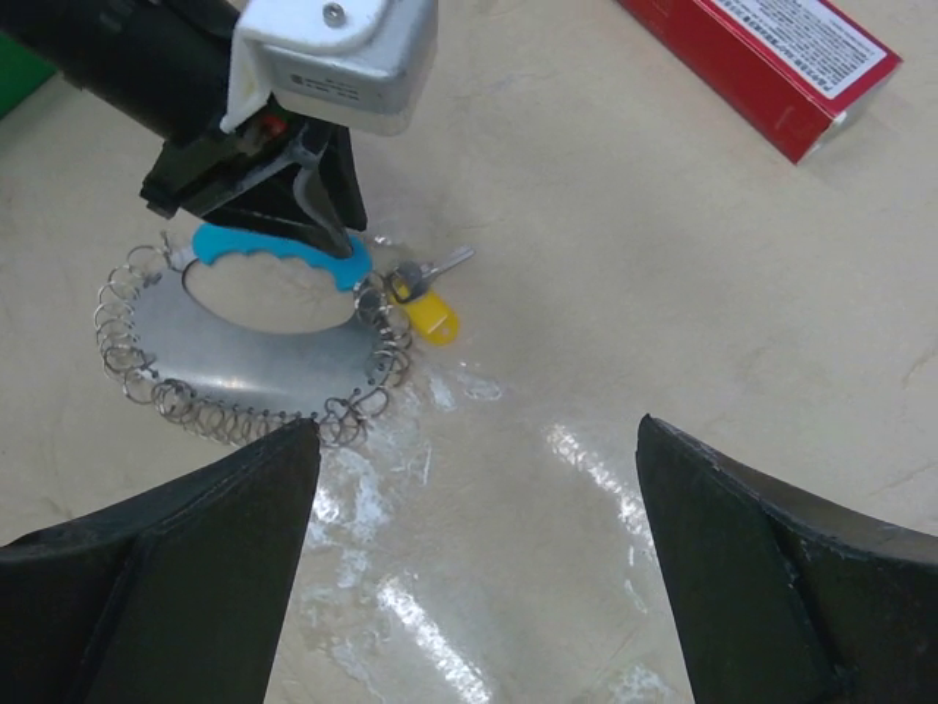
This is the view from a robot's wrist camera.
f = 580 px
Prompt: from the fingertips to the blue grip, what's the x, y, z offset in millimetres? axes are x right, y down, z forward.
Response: (-164, -92, 204)

